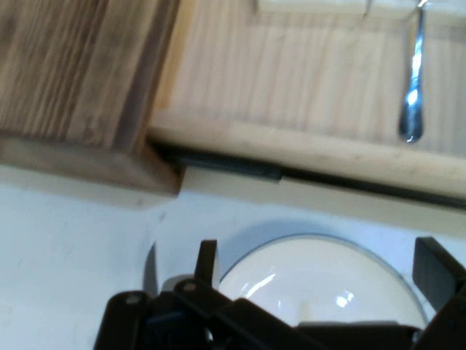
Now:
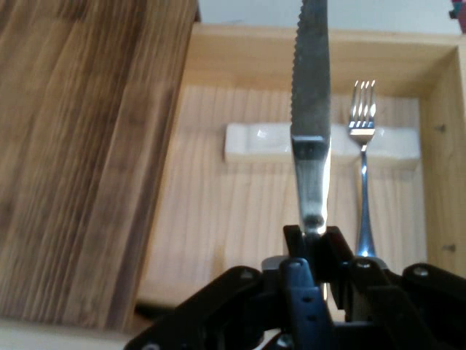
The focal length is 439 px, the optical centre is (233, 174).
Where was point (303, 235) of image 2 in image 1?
moved
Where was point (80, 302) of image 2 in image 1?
[84, 122]
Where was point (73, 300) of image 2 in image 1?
[76, 119]
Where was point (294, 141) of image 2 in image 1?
out of view
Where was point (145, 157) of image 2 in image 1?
out of view
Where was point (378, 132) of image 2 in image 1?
out of view
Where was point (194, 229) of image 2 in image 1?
[218, 83]
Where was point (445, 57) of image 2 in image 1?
out of view
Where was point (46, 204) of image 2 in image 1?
[53, 19]
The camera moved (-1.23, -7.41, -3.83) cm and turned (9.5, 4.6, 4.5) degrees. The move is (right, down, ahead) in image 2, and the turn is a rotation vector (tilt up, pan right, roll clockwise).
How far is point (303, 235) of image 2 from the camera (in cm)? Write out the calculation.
In image 1: it moved, so can't triangulate
Estimated depth ≈ 17.2 cm
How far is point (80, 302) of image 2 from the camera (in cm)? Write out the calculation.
In image 1: (84, 122)
Lens distortion: small
With the camera's turn undone = (84, 122) rotated by (-9.5, -4.6, -4.5) degrees = (43, 208)
Parallax in y = 208 − 302 = -94 px
Pixels from centre = 208 − 174 = 34 px
Depth = (focal length × move down − pixels from centre × move ahead) / parallax = (439 × (-7.41) − 34 × (-3.83)) / (-94) = (-3252.99 − (-130.22)) / (-94) = -3122.77 / (-94) = 33.2 cm
